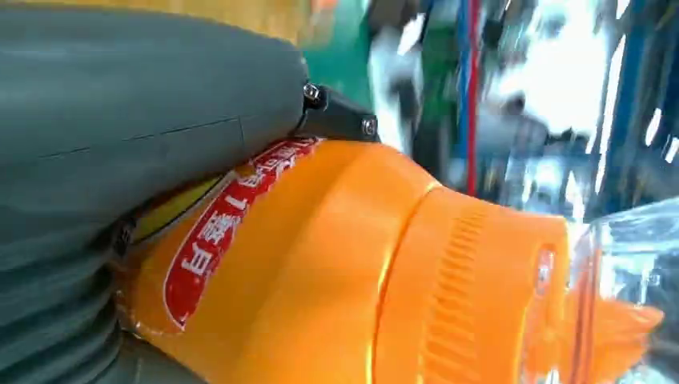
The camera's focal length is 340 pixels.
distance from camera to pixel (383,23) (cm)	79.6
